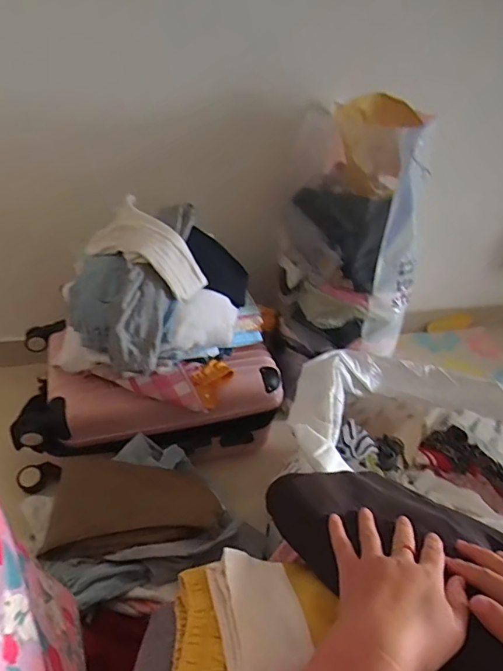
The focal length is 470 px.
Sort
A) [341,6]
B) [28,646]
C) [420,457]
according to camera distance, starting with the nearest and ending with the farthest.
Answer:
[28,646] → [341,6] → [420,457]

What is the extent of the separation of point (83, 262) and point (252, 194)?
54.4cm

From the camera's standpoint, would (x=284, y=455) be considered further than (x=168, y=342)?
Yes

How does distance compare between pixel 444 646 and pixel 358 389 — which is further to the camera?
pixel 358 389

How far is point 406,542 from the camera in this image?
1.327 ft

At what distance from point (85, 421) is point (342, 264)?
0.642m

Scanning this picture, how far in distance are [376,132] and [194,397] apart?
28.58 inches

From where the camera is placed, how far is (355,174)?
3.384ft

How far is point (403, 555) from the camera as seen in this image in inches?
15.12

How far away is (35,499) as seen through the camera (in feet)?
3.122

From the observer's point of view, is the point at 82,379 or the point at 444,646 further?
the point at 82,379

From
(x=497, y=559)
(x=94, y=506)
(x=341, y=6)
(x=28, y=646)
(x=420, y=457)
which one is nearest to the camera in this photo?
(x=28, y=646)

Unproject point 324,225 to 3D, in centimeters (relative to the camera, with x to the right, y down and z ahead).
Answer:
(16.2, -24.3, 103.5)

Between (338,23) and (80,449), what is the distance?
1.044 metres

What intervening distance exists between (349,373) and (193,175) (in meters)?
0.798

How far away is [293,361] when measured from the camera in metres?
1.216

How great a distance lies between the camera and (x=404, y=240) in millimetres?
989

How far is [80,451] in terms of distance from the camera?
3.338 ft

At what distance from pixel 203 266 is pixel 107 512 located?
0.512 metres

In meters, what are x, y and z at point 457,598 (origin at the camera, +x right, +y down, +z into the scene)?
(0.155, 0.198, 0.353)

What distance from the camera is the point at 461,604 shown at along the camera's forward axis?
13.71 inches

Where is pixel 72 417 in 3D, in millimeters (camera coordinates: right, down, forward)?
(-375, 172, 982)

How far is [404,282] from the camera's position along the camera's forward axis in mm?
1087
